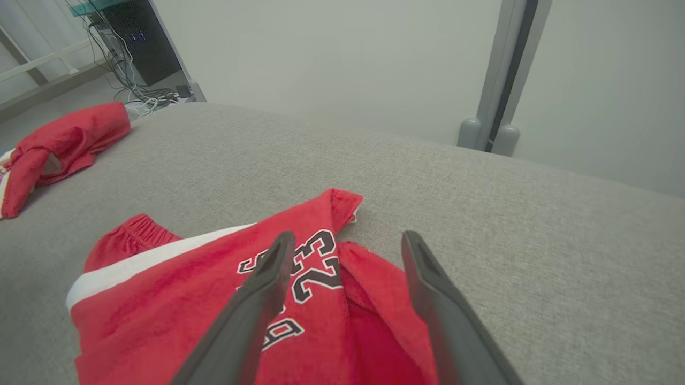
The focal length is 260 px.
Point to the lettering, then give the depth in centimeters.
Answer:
(328, 243), 14.1 centimeters

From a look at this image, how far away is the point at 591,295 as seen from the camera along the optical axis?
0.152 meters

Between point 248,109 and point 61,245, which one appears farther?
point 248,109

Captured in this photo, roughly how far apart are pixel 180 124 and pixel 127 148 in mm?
83

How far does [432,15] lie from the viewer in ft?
1.510

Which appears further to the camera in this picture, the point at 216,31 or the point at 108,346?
the point at 216,31

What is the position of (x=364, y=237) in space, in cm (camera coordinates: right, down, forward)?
(1.7, 1.8, 19.8)

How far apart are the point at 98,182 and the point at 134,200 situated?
0.092 m

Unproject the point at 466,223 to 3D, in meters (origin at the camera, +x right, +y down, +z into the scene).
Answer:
(0.094, 0.007, 0.200)

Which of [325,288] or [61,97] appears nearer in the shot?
[325,288]

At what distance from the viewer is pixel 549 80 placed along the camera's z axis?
43.1 centimetres

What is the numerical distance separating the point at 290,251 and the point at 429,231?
0.130 metres

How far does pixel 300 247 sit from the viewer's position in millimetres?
144

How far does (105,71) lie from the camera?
211.0 centimetres

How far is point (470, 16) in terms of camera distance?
0.434 m

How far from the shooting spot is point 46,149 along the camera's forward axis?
30.7 centimetres

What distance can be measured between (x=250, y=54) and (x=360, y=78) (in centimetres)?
35.9

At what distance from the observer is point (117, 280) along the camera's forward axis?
160mm
